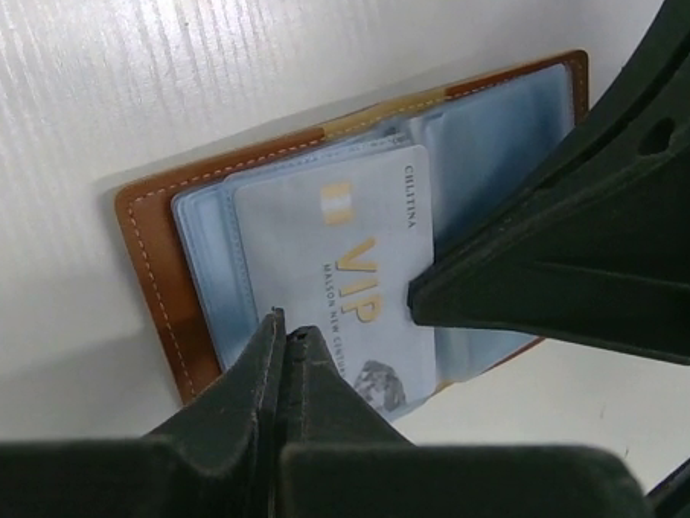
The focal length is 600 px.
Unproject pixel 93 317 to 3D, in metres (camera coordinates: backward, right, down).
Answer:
(-0.146, -0.063, 0.015)

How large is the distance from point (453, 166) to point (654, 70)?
0.188 feet

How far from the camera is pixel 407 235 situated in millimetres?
172

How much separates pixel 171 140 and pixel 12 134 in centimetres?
3.6

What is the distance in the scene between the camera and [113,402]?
15.2cm

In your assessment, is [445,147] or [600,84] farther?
[600,84]

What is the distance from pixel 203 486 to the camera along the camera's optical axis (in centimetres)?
4.1

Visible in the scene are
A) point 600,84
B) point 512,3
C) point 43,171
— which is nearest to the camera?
point 43,171

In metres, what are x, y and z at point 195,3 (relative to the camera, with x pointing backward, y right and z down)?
(-0.146, -0.037, -0.063)

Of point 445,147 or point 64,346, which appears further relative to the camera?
point 445,147

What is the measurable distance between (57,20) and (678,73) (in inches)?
5.41

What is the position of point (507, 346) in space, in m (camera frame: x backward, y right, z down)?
(-0.210, 0.057, 0.031)

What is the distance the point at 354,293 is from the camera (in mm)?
170

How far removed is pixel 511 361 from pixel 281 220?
4.84 inches

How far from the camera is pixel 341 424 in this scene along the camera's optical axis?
0.277ft

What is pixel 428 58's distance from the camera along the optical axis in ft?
0.61

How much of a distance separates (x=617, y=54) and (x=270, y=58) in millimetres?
148

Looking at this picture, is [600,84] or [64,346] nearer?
[64,346]

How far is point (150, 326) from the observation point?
0.15 meters

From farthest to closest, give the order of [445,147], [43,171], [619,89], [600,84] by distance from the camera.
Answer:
[600,84]
[445,147]
[619,89]
[43,171]

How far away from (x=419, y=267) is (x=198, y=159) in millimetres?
70

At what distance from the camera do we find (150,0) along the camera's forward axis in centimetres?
14.0

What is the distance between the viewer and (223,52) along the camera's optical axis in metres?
0.15
